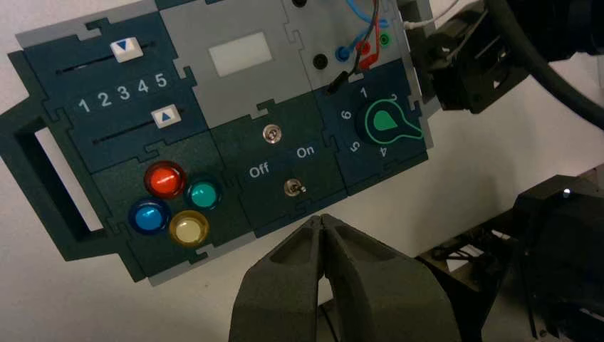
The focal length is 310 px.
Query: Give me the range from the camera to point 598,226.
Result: 31.3 cm from the camera.
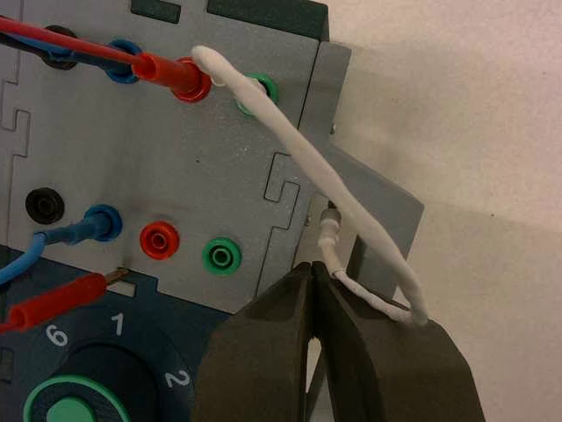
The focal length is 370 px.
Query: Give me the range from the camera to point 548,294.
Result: 14.6 cm from the camera.
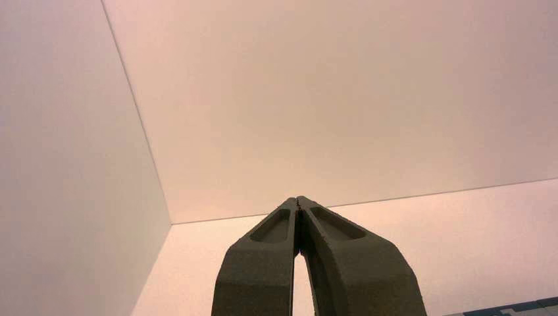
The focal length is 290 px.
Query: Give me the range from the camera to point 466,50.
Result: 55.1 cm from the camera.
